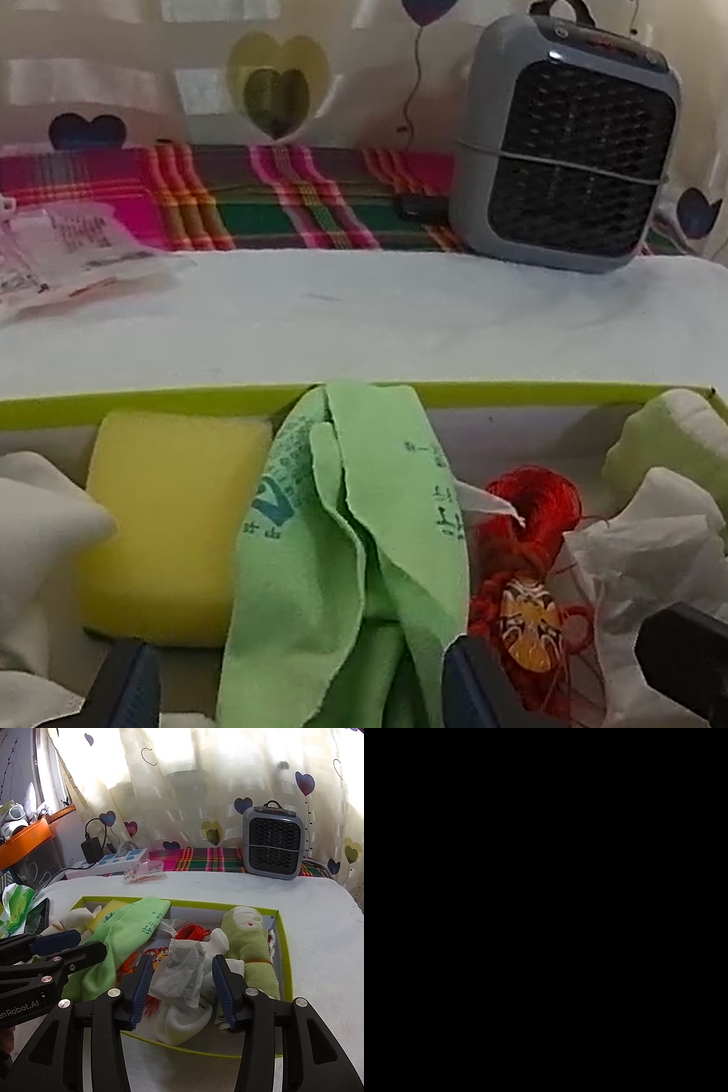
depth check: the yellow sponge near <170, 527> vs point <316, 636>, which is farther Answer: The yellow sponge near <170, 527> is the farther one.
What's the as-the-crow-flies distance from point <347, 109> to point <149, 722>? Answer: approx 40.9 cm
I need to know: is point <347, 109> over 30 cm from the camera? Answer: Yep.
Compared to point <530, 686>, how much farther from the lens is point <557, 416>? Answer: It's 7.0 cm farther away.
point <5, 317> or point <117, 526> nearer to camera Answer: Point <117, 526> is the nearer one.
